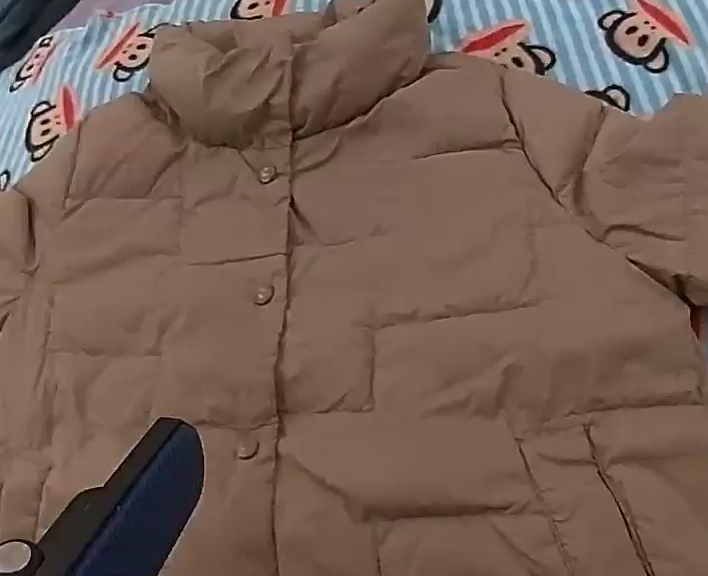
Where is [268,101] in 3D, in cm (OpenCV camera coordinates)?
(-6.7, -13.8, 45.0)

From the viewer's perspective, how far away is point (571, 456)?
30.4 cm

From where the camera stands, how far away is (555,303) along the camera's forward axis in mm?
344

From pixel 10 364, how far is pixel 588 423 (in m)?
0.403

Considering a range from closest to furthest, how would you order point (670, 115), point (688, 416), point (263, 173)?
point (688, 416)
point (670, 115)
point (263, 173)

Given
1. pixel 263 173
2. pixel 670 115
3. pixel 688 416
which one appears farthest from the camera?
pixel 263 173

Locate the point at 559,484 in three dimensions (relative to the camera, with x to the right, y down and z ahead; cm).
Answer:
(10.3, 10.4, 29.8)

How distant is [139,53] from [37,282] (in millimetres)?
267

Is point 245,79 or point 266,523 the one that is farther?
point 245,79

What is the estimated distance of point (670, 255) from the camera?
13.18 inches

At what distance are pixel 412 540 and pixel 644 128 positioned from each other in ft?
0.987

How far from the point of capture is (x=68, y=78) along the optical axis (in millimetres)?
575

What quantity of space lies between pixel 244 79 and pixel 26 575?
43.3cm

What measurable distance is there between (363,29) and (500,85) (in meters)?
0.113

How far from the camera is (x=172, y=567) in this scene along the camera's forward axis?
31.5cm

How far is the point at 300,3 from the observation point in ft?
1.799

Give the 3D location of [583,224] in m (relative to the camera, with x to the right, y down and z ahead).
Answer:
(0.142, -0.039, 0.365)

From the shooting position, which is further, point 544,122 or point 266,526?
point 544,122

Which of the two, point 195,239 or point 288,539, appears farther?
point 195,239

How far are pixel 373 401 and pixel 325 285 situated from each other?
8.6 cm

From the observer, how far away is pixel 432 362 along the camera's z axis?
0.348 metres

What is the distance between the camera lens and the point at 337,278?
1.300 feet

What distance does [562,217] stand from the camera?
1.224 ft
